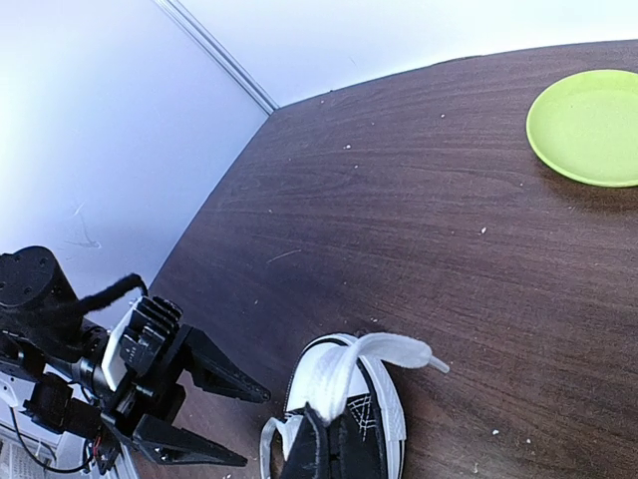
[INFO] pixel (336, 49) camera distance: 0.549 m
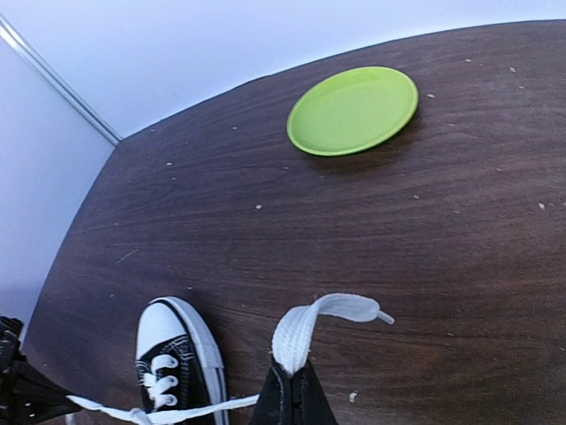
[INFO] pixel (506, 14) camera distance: 0.298 m
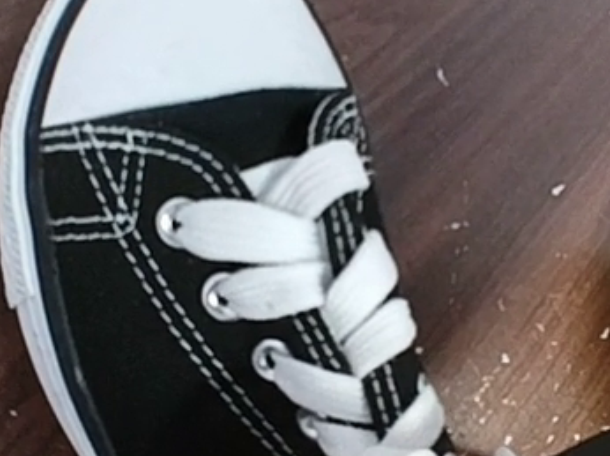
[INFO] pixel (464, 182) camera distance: 0.202 m
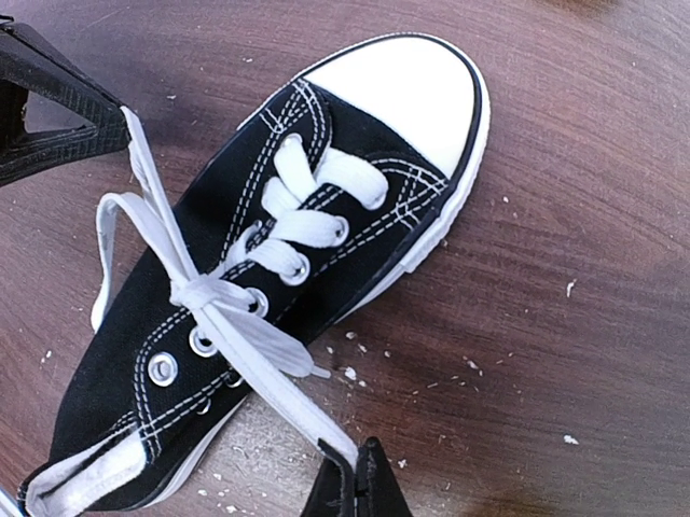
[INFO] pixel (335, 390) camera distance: 0.141 m
